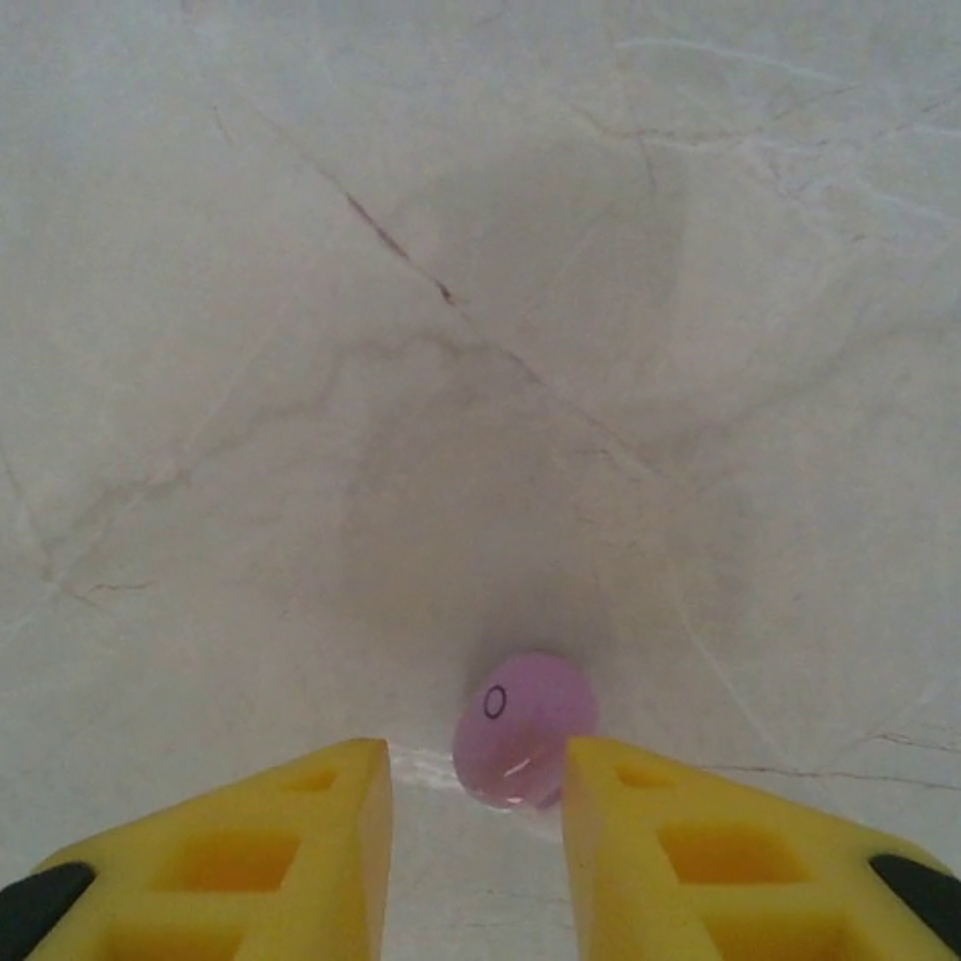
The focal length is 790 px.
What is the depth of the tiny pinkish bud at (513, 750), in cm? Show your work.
True span ~ 2.1 cm
Endpoints: (486, 804), (562, 656)
Span in pixels = sqrt((562 - 486)**2 + (804 - 656)**2) = 166 px
Depth = focal length * true span / span in pixels = 790 * 2.1 / 166 = 10.0 cm
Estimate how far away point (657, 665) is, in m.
0.106
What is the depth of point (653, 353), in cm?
9.4
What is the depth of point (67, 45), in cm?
9.1
